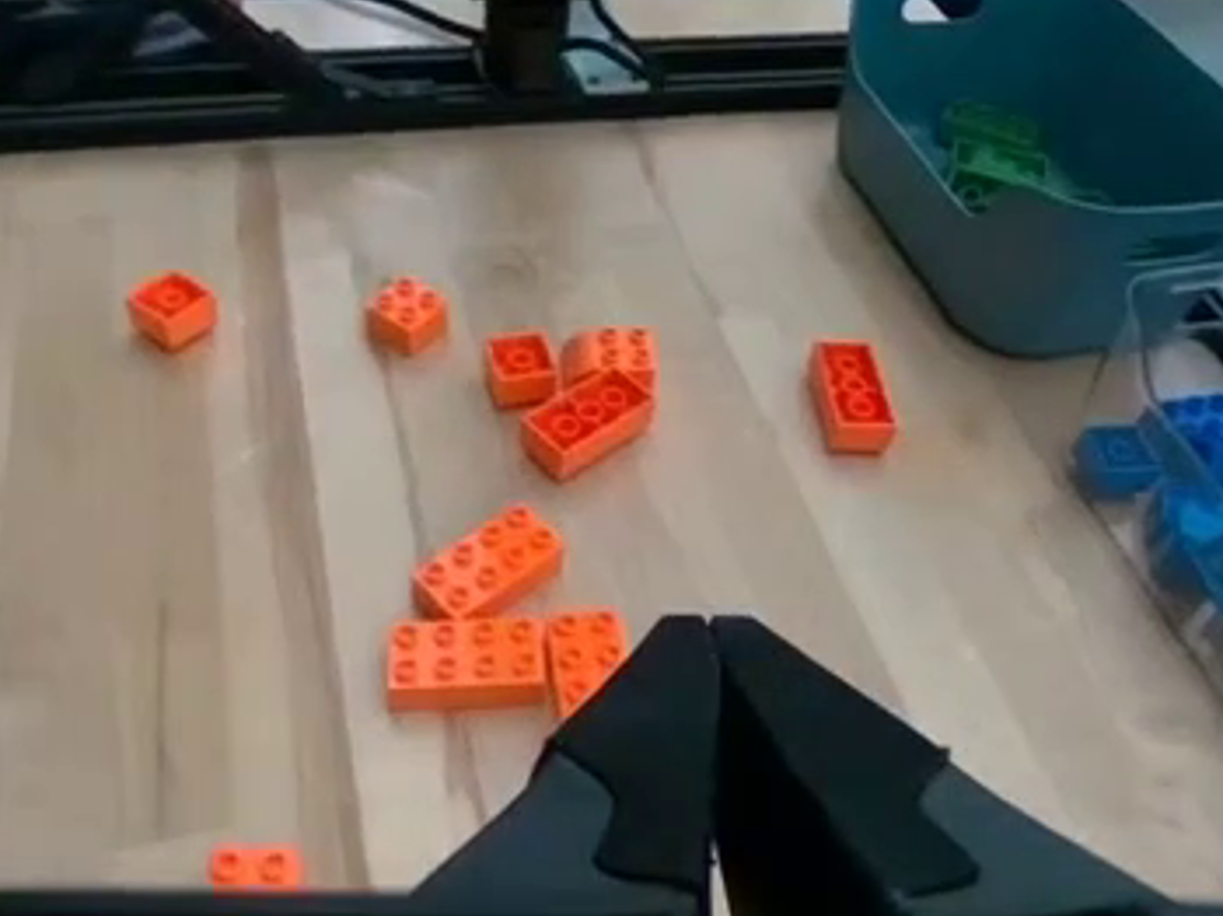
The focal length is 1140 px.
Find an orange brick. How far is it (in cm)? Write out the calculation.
Position in the image: (501, 561)
Endpoints: (424, 610), (554, 528)
Span in the image = √((554 - 424)² + (610 - 528)²) = 154 px
Actual span ≈ 6.9 cm
Distance from the camera = focal length × actual span / span in the image = 1140 × 6.9 / 154 = 51.1 cm
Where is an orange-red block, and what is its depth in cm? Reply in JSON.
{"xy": [172, 305], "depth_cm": 58.2}
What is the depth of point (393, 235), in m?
0.675
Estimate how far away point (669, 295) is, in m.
0.665
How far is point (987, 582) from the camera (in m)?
0.546
